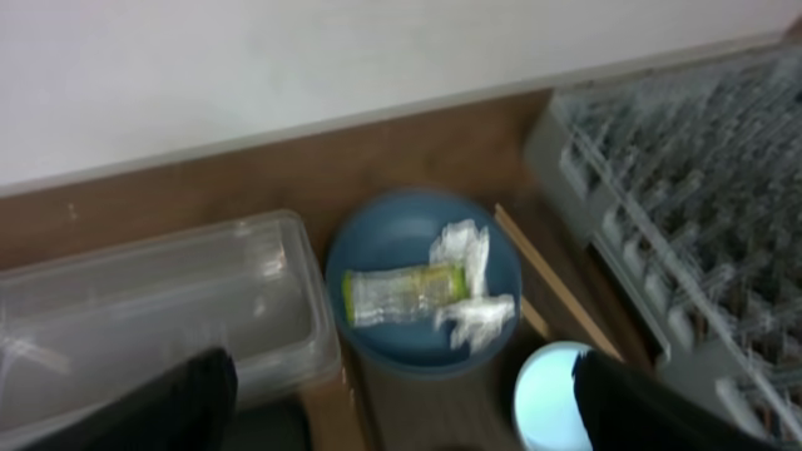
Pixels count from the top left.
Query: Give your best guess for how wide the large dark blue plate at column 385, row 238 is. In cm, please.
Result: 19.7 centimetres.
Query: What's the z-distance of the large dark blue plate at column 385, row 238 from the camera, in cm?
Result: 47.8 centimetres.
